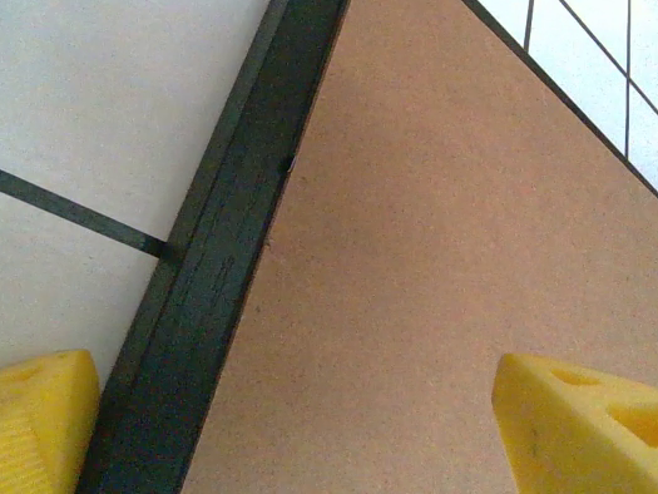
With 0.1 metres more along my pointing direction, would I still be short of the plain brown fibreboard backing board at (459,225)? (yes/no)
No.
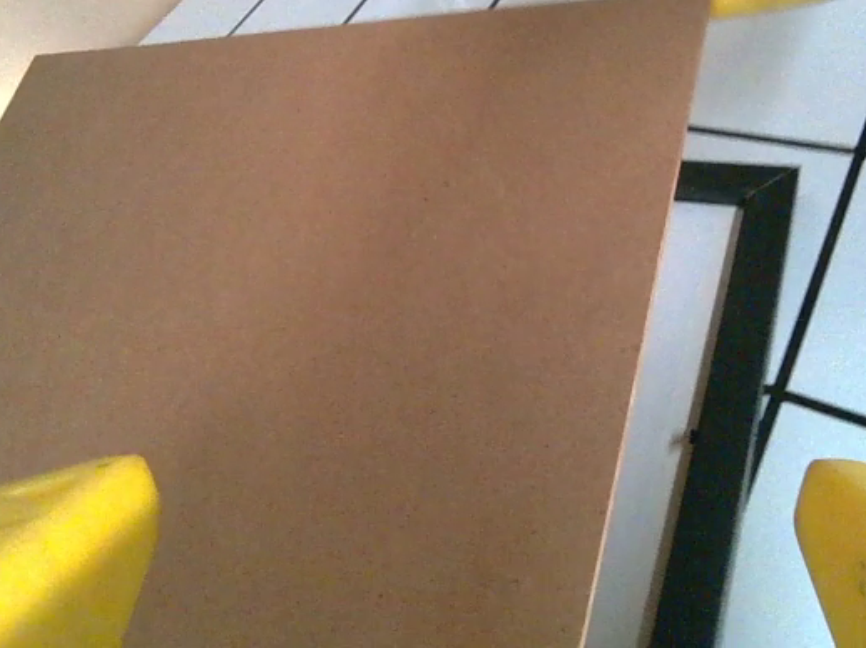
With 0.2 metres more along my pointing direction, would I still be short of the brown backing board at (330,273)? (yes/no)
No.
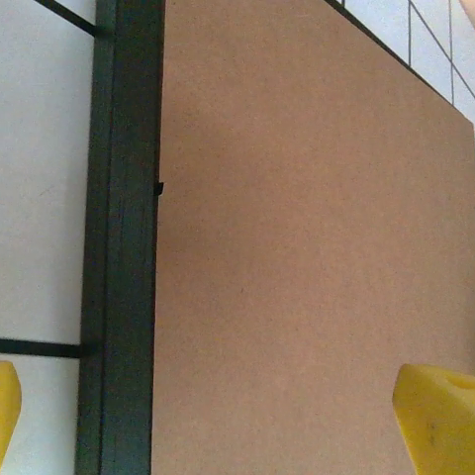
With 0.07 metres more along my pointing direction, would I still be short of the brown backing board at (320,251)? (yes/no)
Yes.
